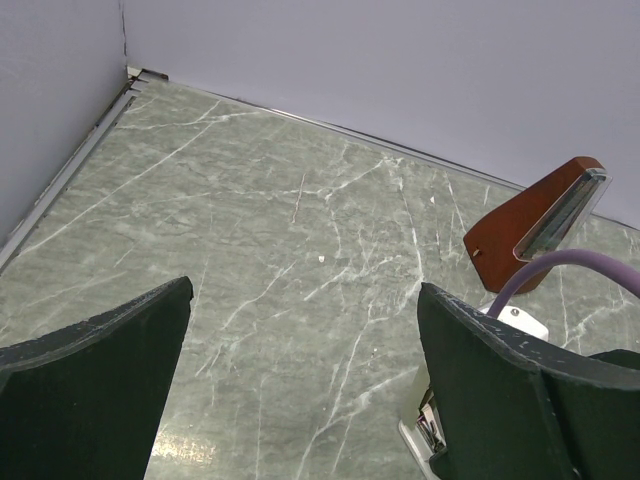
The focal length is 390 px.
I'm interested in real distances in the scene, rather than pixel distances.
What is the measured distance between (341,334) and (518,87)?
0.501 m

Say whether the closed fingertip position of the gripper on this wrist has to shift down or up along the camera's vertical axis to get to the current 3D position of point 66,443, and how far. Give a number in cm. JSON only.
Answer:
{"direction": "down", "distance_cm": 2.2}

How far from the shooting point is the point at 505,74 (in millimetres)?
620

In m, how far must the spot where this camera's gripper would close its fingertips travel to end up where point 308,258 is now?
0.364

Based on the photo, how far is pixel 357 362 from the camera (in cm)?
44.5

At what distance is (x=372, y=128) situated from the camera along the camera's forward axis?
0.717m

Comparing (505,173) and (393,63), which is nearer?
(393,63)

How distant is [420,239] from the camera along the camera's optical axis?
59.4 centimetres

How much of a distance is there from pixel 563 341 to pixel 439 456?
0.317 meters

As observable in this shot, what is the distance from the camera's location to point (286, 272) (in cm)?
49.1

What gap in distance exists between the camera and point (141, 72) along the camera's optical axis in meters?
0.665

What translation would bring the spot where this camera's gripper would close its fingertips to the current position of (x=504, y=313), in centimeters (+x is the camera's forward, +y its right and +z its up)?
(13.7, 14.3, -3.5)

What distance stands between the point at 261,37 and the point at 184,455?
1.892 ft

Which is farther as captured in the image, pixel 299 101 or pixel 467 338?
pixel 299 101

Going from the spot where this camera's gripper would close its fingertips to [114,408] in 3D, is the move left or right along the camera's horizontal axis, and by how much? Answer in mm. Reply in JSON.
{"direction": "left", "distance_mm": 44}

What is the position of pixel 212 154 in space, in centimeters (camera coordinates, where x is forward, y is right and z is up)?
(57.6, -15.6, 13.0)

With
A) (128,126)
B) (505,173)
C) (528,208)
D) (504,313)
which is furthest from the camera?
(505,173)

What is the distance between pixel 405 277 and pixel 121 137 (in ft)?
1.453

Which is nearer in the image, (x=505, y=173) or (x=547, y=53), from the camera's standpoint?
(x=547, y=53)

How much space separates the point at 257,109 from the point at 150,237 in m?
0.317

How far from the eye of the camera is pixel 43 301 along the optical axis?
38.8cm

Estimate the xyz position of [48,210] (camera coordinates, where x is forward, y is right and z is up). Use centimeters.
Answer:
(44.9, -31.3, 3.7)

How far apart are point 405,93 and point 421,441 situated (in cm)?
52.9

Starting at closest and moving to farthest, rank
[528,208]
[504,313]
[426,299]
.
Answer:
[426,299]
[504,313]
[528,208]

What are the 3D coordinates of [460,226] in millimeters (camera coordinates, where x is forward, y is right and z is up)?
(639, 232, 26)

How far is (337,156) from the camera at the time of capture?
65.7 cm

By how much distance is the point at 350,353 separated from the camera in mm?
450
